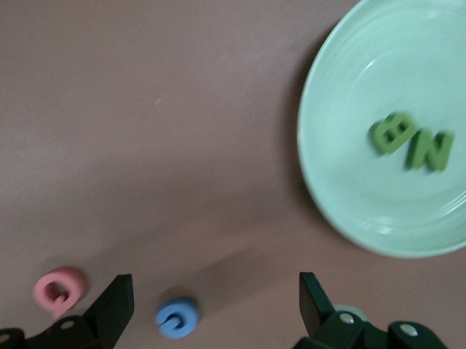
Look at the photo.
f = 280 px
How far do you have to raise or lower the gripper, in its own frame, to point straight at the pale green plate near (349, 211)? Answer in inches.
1.0 in up.
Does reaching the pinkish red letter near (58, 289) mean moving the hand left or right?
Left.
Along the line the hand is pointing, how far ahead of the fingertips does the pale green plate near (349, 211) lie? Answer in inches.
2.2 in.
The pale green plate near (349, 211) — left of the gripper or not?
No.
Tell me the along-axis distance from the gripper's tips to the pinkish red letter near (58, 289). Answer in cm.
5.4 cm.
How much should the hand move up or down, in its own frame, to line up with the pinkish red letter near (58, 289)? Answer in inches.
1.5 in down.
